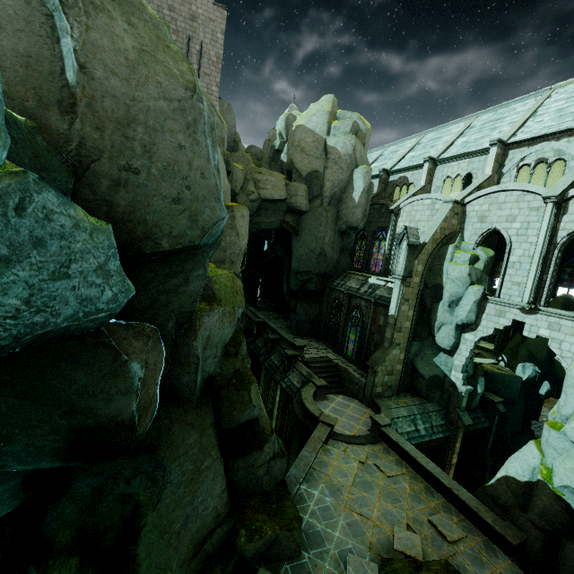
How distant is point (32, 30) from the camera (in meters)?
4.16

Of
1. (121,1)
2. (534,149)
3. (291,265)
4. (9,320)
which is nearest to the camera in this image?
(9,320)

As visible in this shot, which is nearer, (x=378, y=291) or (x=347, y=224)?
(x=378, y=291)

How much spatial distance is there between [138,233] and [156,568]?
8736 mm

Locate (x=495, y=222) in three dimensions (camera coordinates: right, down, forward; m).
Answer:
(13.86, -4.26, 19.08)

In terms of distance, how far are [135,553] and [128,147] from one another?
976cm

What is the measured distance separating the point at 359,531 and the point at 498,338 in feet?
101

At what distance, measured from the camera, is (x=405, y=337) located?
2102 cm

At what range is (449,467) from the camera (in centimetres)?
2055

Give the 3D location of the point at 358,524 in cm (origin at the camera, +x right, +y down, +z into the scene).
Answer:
(284, 946, 1145)

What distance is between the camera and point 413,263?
65.3 ft

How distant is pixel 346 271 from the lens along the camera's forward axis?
29.3 meters

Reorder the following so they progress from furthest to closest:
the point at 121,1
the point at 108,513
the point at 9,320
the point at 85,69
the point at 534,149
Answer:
the point at 534,149
the point at 108,513
the point at 121,1
the point at 85,69
the point at 9,320

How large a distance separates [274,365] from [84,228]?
2376cm

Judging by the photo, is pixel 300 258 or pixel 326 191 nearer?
pixel 326 191

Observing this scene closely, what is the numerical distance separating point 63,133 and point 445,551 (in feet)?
55.4

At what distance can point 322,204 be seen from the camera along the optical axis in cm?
2697

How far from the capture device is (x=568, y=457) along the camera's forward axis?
10859mm

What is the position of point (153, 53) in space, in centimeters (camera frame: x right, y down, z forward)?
(-232, -406, 499)

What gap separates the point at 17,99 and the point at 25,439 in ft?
19.1

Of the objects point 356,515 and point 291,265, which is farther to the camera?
point 291,265

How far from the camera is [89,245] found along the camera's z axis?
4012mm

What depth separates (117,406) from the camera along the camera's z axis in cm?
589
